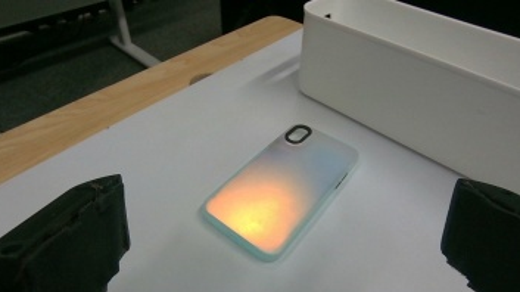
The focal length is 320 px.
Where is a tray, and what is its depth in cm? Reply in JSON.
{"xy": [436, 74], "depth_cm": 25.6}
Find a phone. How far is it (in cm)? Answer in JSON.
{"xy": [280, 193], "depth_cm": 26.9}
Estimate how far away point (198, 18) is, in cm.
202.5
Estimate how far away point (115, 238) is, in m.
0.078
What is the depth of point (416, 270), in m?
0.231
